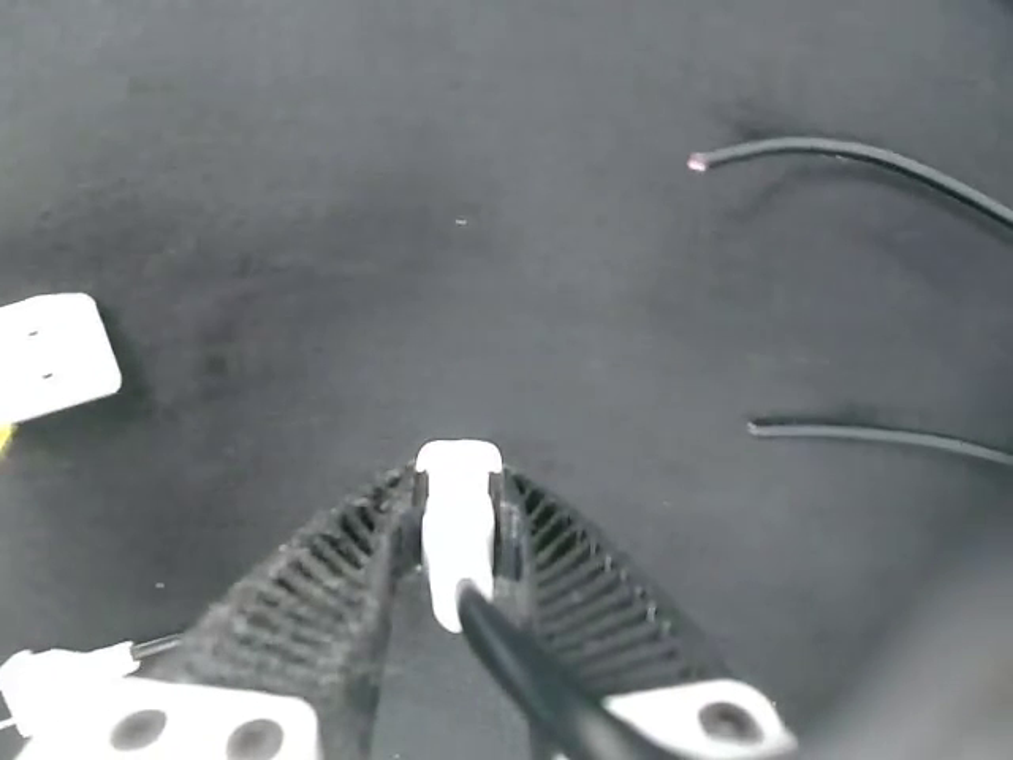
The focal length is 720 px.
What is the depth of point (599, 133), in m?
0.198
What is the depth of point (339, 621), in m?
0.088
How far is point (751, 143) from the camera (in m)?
0.198
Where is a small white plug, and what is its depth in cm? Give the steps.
Pixel: (461, 531)
Endpoints: (421, 536), (496, 536)
Span in the image = 496 - 421 = 75 px
Actual span ≈ 1.2 cm
Distance = focal length × actual span / span in the image = 720 × 1.2 / 75 = 11.5 cm
